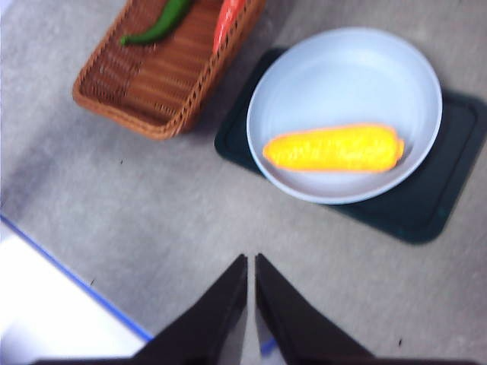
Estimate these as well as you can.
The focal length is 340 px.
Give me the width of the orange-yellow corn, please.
0.044 m.
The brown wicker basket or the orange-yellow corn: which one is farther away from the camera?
The brown wicker basket.
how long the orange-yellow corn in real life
0.136 m.
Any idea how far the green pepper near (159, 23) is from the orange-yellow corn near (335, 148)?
0.323 m.
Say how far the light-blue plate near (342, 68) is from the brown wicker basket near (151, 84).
0.263 m.
